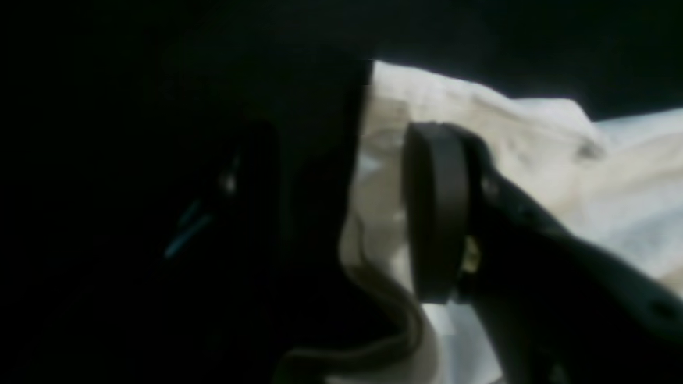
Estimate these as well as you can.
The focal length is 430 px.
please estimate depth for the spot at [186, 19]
Measured from the camera, the spot at [186, 19] is 4.5 inches away.
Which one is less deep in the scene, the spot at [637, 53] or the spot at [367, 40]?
Comparing how far the spot at [637, 53] and the spot at [367, 40] are from the camera, the nearer is the spot at [367, 40].
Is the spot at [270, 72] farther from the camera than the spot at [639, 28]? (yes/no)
no
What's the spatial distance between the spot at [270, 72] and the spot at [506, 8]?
The Euclidean distance from the spot at [270, 72] to the spot at [506, 8] measures 3.2 inches.
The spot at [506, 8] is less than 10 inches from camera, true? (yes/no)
yes
